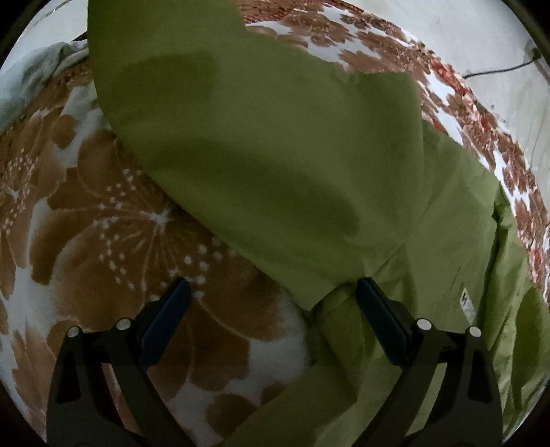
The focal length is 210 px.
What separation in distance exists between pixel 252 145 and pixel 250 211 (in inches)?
1.56

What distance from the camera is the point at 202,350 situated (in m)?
0.095

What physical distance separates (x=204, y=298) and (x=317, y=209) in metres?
0.082

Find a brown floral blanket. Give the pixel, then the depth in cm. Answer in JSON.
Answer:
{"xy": [102, 240], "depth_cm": 10.1}

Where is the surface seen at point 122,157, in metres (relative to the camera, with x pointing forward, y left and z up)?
(0.123, 0.115, 0.049)

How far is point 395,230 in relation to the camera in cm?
13.1

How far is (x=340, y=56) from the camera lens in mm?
244

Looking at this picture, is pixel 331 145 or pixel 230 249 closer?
pixel 230 249

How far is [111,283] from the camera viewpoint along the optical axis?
0.312 ft

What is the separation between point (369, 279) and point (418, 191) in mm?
93

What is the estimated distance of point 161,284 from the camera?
103 mm

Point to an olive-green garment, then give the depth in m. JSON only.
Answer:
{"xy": [275, 155], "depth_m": 0.119}

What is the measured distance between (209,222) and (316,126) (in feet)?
0.339

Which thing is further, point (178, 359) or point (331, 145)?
point (331, 145)

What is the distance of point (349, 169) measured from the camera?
138 millimetres

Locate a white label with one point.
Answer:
(466, 303)

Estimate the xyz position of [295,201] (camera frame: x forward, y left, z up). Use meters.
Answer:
(0.120, -0.012, 0.012)

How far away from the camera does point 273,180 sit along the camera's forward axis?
0.120m

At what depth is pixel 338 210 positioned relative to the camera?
0.120 m
